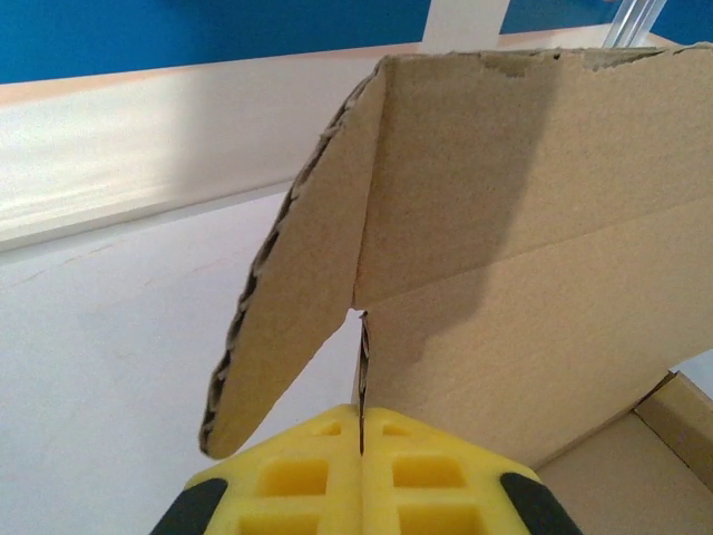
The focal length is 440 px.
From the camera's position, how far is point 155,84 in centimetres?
36.3

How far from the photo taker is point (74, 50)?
1.045 ft

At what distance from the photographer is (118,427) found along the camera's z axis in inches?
10.97

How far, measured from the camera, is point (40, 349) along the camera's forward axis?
30.9 centimetres

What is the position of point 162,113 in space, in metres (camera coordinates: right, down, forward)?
(-0.171, -0.135, 0.382)

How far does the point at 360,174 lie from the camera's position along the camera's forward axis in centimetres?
7.0

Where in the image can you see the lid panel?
(524, 213)

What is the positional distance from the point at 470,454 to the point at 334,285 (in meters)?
0.036

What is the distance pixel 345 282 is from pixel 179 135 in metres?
0.381

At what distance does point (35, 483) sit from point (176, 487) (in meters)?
0.079

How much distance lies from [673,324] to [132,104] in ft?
1.351

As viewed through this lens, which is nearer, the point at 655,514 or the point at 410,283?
the point at 410,283

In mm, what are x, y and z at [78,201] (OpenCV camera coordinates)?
(-251, -59, 391)

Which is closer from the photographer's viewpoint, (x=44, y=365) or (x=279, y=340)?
(x=279, y=340)

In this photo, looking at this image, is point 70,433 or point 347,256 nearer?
point 347,256

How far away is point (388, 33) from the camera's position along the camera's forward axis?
455 millimetres

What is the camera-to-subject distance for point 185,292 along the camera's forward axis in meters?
0.360

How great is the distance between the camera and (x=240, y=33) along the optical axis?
1.228ft
